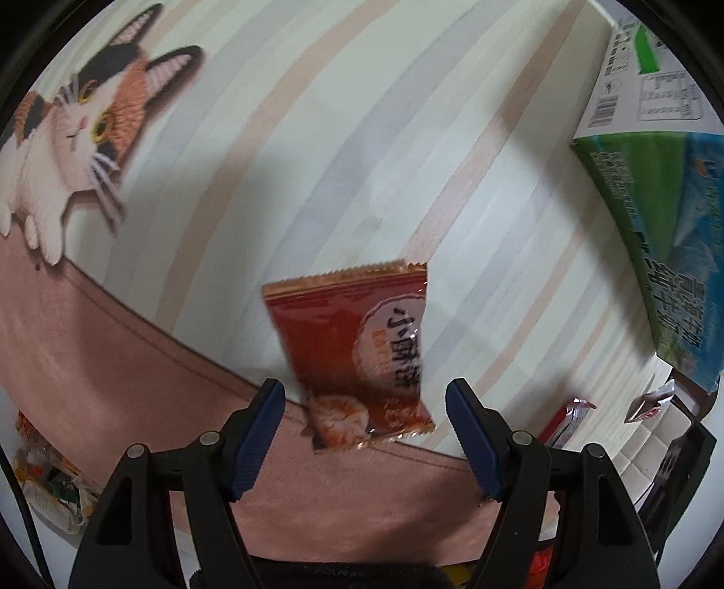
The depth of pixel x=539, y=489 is 4.6 cm.
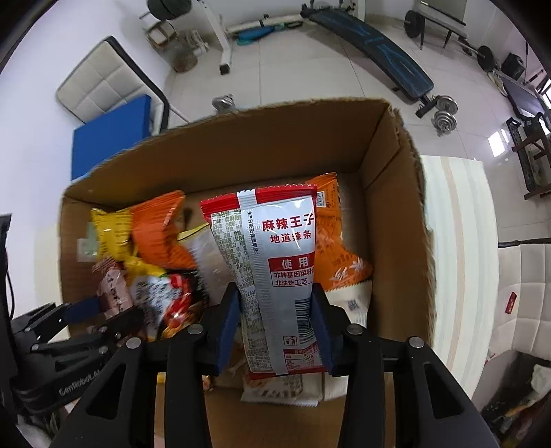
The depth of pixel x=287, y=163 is 16.8 cm.
